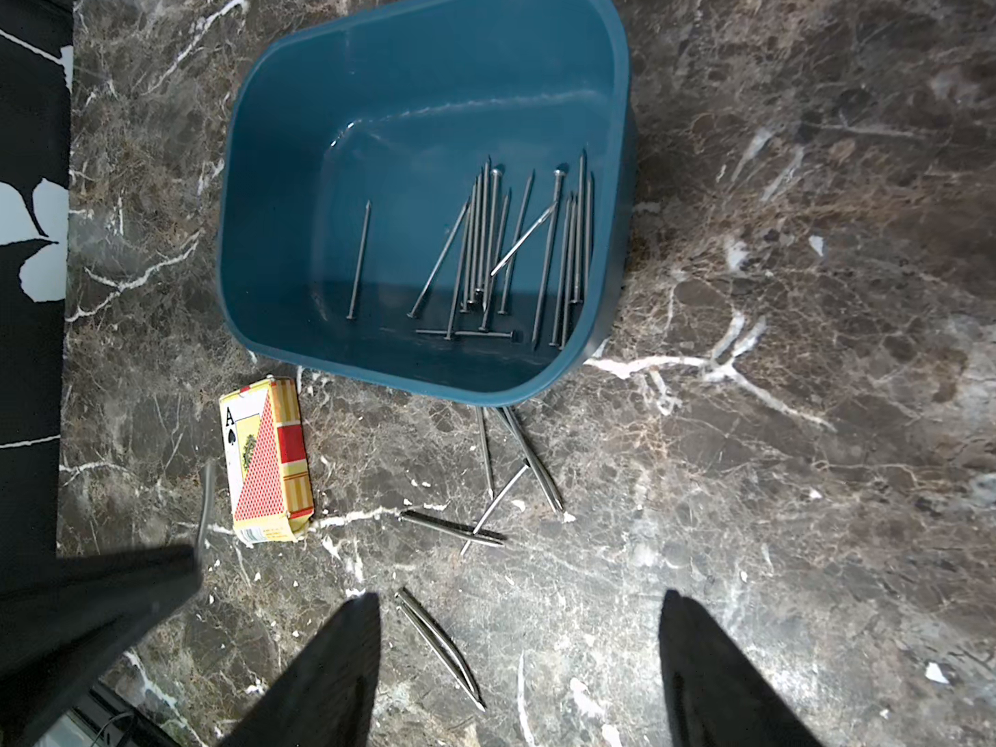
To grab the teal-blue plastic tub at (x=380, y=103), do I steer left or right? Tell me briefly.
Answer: Left, I think.
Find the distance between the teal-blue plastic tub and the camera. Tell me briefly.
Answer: Close to 29.0 cm.
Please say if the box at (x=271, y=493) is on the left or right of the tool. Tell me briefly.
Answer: That's left.
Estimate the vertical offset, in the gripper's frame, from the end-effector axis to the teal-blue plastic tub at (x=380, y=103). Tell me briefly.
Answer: You'd move 8.9 cm up.
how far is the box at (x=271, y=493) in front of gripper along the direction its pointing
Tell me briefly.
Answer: 18.5 cm more.
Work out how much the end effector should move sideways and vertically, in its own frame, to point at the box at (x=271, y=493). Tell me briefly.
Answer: Move 17.3 cm left and 14.0 cm down.
